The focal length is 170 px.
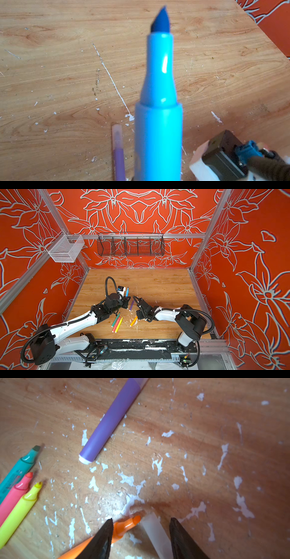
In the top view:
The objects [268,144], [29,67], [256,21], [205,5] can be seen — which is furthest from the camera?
[256,21]

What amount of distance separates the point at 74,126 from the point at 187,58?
0.281 metres

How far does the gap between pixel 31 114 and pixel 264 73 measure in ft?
1.753

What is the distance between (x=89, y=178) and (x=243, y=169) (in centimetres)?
19.2

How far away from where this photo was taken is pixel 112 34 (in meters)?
0.387

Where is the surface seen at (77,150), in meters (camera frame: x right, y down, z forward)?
(-0.098, 0.081, 0.252)

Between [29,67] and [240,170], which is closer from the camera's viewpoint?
[240,170]

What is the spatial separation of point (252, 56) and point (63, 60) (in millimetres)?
487

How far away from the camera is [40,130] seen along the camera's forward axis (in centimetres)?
25.4

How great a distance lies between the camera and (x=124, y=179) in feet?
0.778

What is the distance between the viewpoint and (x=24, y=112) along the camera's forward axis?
262mm

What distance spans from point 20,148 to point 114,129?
0.126m

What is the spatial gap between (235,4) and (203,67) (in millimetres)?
382

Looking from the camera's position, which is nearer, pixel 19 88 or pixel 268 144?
pixel 19 88

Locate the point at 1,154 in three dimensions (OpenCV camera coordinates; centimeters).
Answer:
(-18.6, 7.9, 23.0)

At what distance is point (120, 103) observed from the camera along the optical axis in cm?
30.5

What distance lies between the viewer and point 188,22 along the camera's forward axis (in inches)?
19.06

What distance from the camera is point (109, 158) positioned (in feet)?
0.838

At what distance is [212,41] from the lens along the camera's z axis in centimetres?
46.4

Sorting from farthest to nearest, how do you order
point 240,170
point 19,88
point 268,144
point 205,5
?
point 205,5
point 268,144
point 19,88
point 240,170

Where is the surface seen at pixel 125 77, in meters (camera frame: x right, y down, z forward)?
(-0.038, -0.025, 0.336)

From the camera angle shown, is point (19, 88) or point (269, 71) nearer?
point (19, 88)

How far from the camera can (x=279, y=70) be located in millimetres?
468
